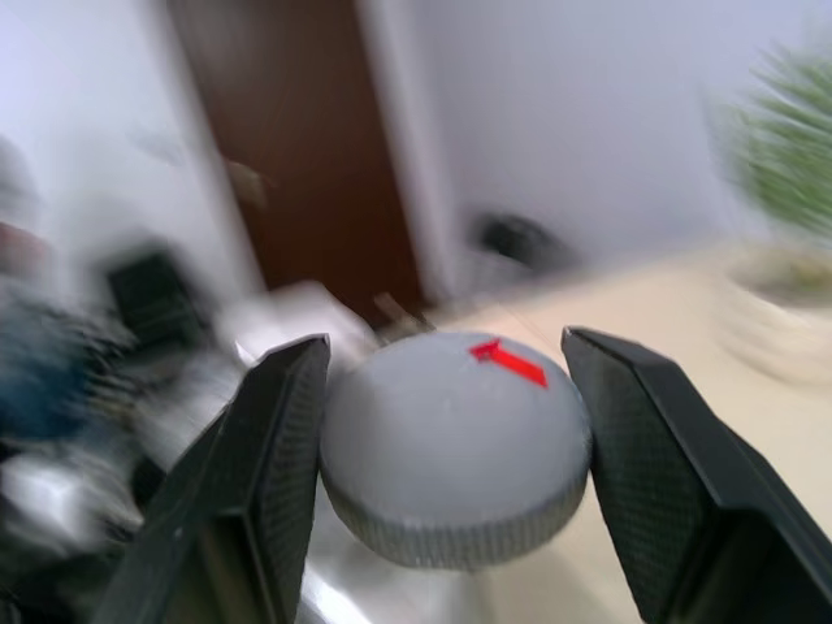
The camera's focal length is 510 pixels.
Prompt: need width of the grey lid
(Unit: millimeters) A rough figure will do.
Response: 43

